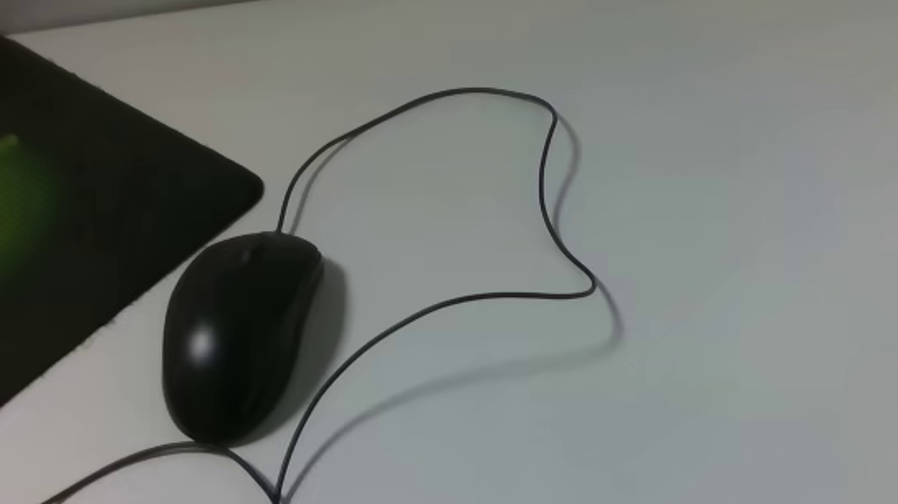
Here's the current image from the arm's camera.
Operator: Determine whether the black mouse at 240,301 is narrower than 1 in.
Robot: No.
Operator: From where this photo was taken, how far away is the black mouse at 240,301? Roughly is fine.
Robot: Around 18 in.
